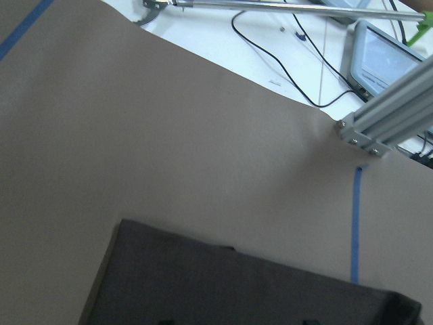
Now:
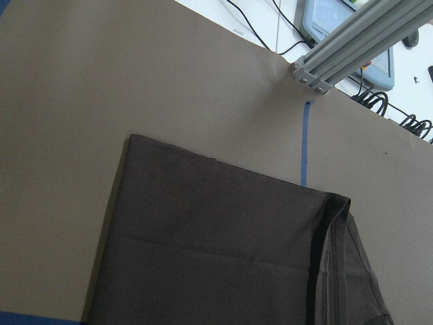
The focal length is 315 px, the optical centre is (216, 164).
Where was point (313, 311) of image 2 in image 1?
out of view
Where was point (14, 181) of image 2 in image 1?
out of view
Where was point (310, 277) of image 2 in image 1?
out of view
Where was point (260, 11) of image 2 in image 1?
[301, 60]
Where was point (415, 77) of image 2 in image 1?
out of view
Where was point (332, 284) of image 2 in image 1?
out of view
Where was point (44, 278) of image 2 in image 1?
out of view
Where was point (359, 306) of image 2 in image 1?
out of view
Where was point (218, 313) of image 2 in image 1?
out of view
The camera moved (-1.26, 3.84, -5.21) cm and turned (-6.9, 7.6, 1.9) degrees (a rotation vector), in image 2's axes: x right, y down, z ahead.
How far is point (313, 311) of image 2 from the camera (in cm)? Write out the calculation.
In image 1: out of view, so can't triangulate
Depth by eye ~ 37.2 cm
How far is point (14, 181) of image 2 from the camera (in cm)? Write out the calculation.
In image 1: out of view, so can't triangulate
Depth by eye ~ 27.0 cm
